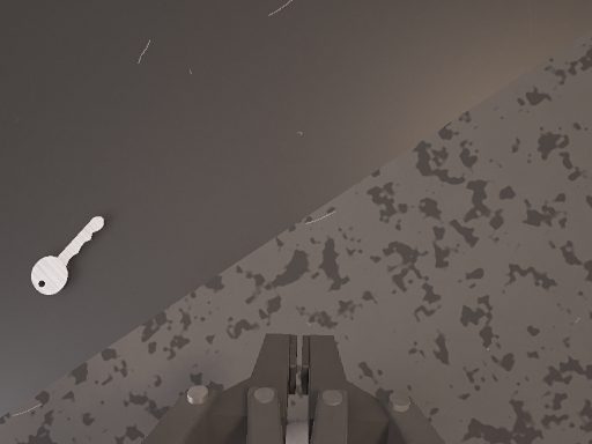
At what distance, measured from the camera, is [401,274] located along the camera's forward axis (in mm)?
233

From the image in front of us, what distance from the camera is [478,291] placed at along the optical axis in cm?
22.9

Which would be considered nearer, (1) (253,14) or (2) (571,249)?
(2) (571,249)

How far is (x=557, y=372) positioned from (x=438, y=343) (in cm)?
6.1

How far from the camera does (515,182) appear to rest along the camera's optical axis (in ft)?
0.762

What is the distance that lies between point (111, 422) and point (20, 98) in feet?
0.650

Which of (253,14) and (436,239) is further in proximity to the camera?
(253,14)

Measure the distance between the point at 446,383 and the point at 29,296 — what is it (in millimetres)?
238

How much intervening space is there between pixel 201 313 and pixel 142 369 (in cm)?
4.5

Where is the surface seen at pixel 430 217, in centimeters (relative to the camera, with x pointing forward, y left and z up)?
(23.4, -7.3, 0.2)

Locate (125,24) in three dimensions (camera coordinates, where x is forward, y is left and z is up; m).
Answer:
(0.261, 0.103, 0.119)

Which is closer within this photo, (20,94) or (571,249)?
(571,249)

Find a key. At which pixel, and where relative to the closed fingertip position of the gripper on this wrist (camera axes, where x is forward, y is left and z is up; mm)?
(59,265), offset (117, 136, 13)

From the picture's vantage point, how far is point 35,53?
0.868 feet

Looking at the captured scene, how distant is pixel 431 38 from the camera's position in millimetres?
244

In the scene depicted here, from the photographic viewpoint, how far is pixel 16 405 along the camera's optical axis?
24.5cm

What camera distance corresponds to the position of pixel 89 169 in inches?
10.02

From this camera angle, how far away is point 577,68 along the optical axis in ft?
0.770
